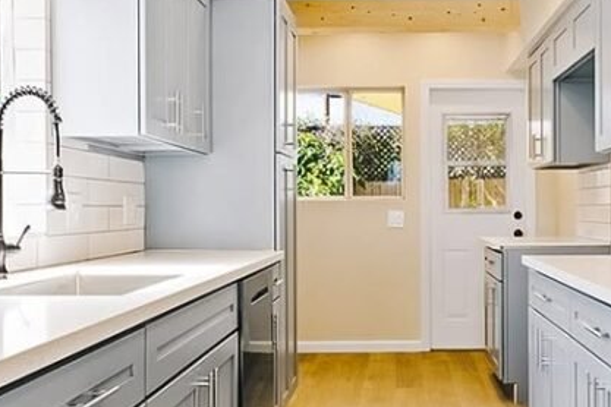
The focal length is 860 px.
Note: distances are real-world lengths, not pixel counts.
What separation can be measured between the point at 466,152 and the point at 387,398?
2283 millimetres

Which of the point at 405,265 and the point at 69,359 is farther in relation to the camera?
the point at 405,265

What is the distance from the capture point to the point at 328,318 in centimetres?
652

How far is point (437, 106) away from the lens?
6.48 m

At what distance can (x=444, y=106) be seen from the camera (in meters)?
6.48

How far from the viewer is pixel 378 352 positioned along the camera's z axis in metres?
6.43

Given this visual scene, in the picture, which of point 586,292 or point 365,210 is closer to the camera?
point 586,292

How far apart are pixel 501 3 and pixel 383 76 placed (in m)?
1.09

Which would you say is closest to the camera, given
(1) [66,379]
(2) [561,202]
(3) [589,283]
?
(1) [66,379]

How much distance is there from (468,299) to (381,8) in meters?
2.28

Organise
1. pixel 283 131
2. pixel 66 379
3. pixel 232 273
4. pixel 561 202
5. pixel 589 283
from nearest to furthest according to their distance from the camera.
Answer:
pixel 66 379 < pixel 589 283 < pixel 232 273 < pixel 283 131 < pixel 561 202

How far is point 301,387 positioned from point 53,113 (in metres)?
3.14

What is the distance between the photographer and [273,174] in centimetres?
405

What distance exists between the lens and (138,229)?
4.02 metres

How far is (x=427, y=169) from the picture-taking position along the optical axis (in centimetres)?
639

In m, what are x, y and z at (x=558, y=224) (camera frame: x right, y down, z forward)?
(1.85, 0.15, 6.10)

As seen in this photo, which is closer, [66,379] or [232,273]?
[66,379]

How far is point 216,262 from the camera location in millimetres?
3252

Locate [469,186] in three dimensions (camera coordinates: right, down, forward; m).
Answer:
(1.26, -0.13, 6.47)

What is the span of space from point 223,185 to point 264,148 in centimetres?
26

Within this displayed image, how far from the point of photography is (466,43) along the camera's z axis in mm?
6411

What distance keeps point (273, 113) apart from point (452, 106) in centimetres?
271

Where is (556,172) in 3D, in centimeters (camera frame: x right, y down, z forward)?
(185, -23, 617)
